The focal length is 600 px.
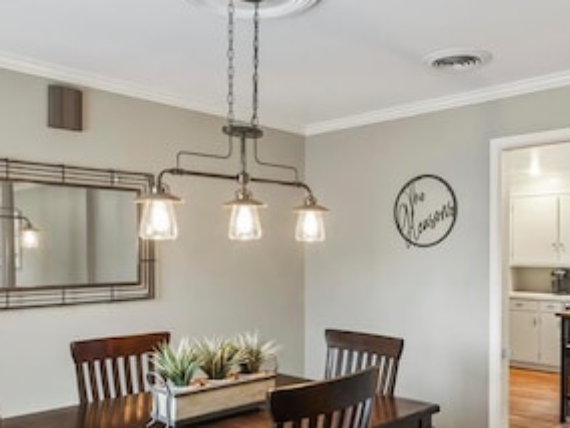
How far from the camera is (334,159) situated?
15.5 ft

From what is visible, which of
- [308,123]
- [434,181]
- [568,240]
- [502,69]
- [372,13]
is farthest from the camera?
[568,240]

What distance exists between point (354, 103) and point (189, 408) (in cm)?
263

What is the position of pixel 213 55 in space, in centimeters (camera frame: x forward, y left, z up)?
(324, 36, 81)

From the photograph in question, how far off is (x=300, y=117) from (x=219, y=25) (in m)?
1.87

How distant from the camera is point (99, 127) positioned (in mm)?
3695

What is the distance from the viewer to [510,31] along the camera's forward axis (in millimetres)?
2834

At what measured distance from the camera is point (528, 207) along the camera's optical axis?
7.49 m

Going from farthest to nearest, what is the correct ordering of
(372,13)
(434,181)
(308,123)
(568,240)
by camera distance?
(568,240) → (308,123) → (434,181) → (372,13)

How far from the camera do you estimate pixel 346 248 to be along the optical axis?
15.1 feet

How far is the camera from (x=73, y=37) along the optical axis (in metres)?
3.03

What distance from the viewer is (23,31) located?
9.74ft

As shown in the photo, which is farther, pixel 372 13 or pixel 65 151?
pixel 65 151

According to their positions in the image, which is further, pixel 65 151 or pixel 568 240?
pixel 568 240

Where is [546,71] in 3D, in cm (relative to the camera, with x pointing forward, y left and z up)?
(341, -148, 79)

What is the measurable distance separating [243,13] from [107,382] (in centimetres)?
178

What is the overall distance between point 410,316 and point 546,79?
5.74ft

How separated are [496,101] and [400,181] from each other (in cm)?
85

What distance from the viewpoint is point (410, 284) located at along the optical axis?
13.7 feet

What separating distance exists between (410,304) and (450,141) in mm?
1143

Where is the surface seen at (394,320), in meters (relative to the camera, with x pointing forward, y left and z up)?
(4.25, -0.79, -0.77)

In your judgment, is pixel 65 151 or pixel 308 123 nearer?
pixel 65 151

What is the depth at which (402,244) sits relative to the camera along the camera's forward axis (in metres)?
4.24
